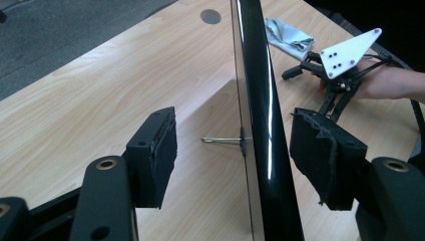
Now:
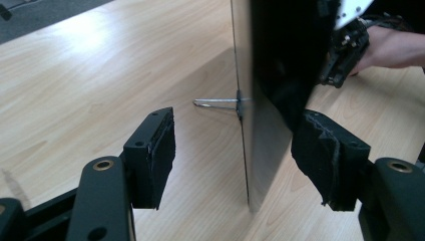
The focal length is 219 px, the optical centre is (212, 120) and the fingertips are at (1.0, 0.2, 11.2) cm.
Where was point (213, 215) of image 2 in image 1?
out of view
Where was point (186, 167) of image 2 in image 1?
[198, 201]
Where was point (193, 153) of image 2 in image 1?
[204, 187]
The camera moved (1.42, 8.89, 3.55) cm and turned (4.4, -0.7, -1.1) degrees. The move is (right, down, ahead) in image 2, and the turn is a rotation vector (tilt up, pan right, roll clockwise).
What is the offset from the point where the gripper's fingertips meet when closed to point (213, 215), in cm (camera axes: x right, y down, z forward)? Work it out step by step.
Match in image 1: out of view, so can't triangulate
Depth by eye ~ 27.3 cm
Right of the camera = (x - centre x) * depth / focal length = (213 - 212) * 27.3 / 219 = 0.1 cm
Down from the camera = (y - centre y) * depth / focal length = (215 - 120) * 27.3 / 219 = 11.8 cm
Offset = (right, down, depth) - fingertips = (0.1, 11.8, 27.3) - (1.0, 0.2, 11.2) = (-0.9, 11.6, 16.1) cm
Between the fingers? no
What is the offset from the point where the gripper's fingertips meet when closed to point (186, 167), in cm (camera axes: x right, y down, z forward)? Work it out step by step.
Match in image 1: (198, 201)
Lens distortion: small
Corrected for the turn = (198, 201) rotated by (-4.4, 0.7, 1.1) degrees = (199, 220)
Shift in y = 220 - 167 = 53 px
Pixels from centre = 220 - 120 = 100 px
Depth = (focal length * move down - pixels from centre * move ahead) / shift = (219 * 8.89 - 100 * 3.55) / 53 = (1946.91 - 355) / 53 = 1591.91 / 53 = 30.0 cm
Right of the camera = (x - centre x) * depth / focal length = (186 - 212) * 30.0 / 219 = -3.6 cm
Down from the camera = (y - centre y) * depth / focal length = (167 - 120) * 30.0 / 219 = 6.4 cm
Offset = (right, down, depth) - fingertips = (-3.6, 6.4, 30.0) - (1.0, 0.2, 11.2) = (-4.6, 6.2, 18.8) cm
Between the fingers? no
